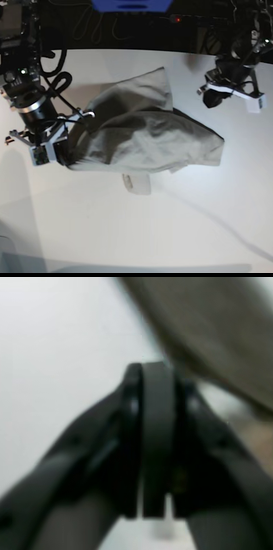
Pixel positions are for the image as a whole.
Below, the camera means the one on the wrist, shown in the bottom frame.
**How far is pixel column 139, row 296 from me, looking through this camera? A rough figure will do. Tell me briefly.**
Around 21 cm.

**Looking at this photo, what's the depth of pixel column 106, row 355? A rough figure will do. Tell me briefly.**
About 20 cm.

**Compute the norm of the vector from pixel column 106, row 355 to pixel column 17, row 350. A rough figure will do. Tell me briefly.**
Close to 5 cm.

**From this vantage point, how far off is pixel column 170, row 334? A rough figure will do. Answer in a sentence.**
Its depth is about 23 cm.

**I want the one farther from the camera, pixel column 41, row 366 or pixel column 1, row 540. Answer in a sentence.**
Pixel column 41, row 366 is further.

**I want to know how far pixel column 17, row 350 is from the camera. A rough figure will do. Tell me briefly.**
Approximately 18 cm.

